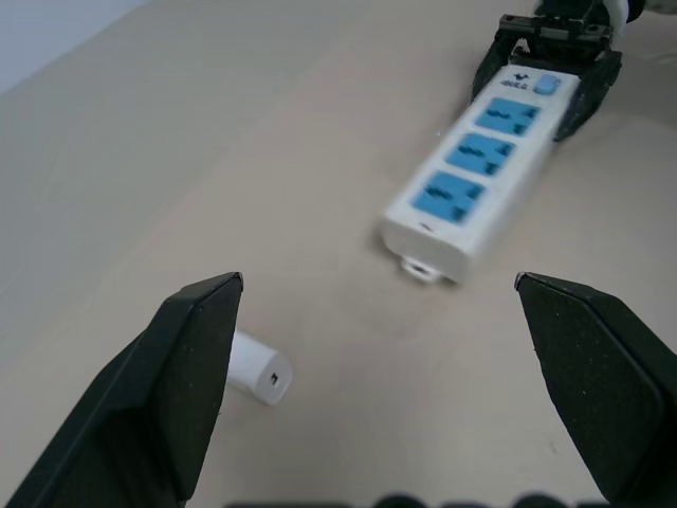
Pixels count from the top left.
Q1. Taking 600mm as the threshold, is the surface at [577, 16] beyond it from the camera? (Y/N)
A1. N.

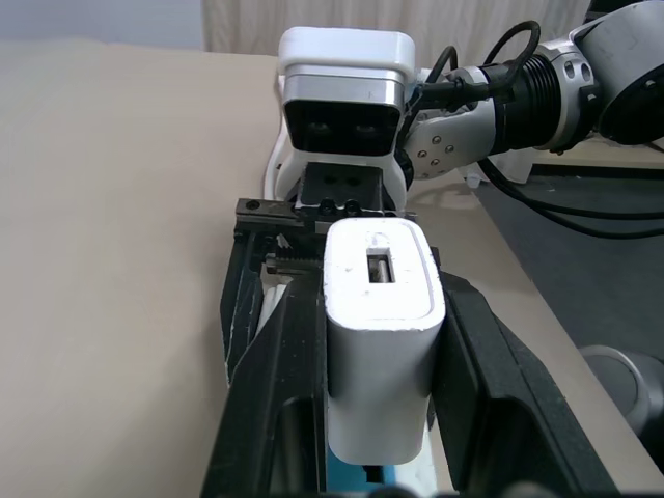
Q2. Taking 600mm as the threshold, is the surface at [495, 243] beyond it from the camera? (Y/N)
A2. N.

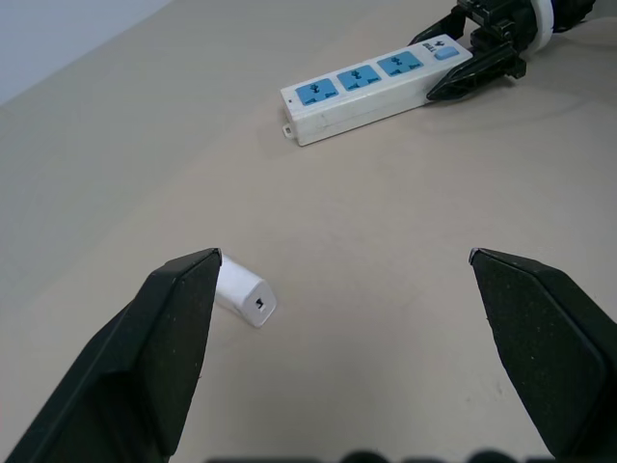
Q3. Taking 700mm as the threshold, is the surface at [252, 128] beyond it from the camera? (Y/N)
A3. N.

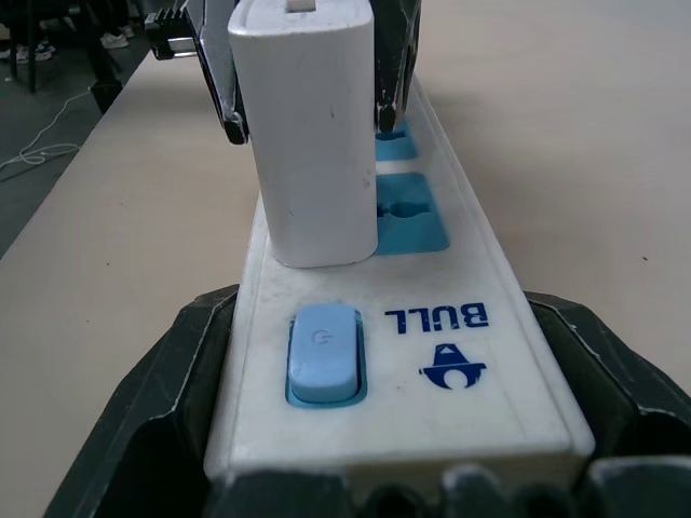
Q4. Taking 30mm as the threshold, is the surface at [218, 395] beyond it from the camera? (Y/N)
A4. Y.

